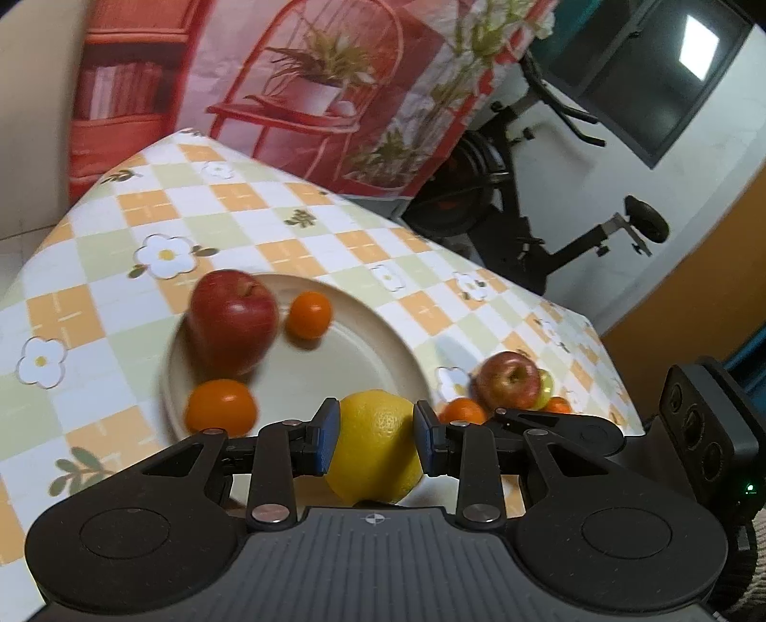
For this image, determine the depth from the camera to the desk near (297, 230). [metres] ~0.38 m.
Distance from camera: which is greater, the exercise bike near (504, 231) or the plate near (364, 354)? The exercise bike.
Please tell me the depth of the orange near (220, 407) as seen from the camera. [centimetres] ~18 cm.
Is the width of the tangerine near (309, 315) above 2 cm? Yes.
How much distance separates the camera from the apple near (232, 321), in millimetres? ~189 mm.
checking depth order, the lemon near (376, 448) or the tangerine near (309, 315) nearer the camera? The lemon.
